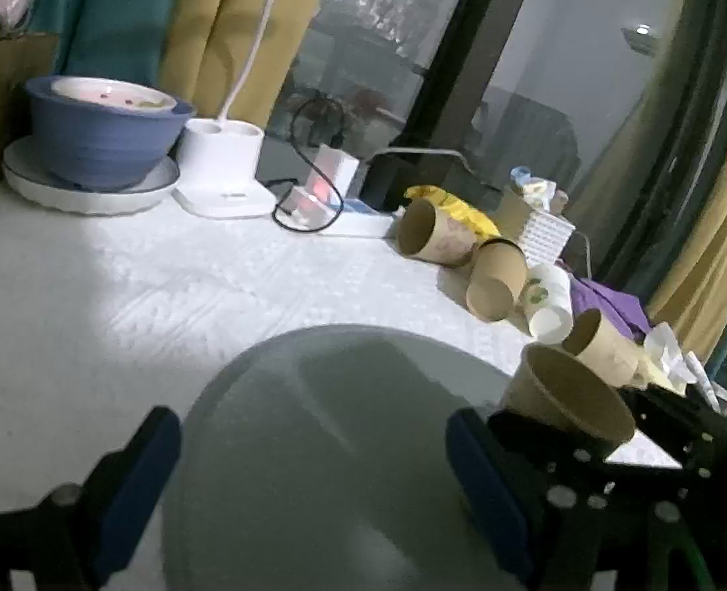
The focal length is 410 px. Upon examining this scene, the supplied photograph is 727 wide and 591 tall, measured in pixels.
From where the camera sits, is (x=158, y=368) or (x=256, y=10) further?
(x=256, y=10)

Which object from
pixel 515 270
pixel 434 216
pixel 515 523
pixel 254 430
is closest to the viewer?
pixel 515 523

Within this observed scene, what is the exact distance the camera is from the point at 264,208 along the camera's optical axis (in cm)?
40.3

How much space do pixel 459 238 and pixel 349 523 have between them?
37.7cm

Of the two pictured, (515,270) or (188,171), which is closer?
(188,171)

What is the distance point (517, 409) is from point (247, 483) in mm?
123

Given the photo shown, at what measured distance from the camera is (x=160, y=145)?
29.6 cm

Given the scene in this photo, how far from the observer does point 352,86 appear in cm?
55.4

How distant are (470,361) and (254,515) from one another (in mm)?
232

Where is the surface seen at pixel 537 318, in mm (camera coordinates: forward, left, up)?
(429, -198, -25)

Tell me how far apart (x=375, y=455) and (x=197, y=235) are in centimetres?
23.3

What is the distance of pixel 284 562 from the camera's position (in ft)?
0.431

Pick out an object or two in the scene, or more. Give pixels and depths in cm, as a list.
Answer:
- grey tray [313,542]: 14.5 cm

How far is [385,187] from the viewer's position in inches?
19.08

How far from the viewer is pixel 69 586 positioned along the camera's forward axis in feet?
0.133

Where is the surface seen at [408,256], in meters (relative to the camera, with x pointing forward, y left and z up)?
(0.478, -0.053, 0.047)

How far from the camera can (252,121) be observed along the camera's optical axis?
0.413 m

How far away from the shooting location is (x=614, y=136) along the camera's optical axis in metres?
0.874
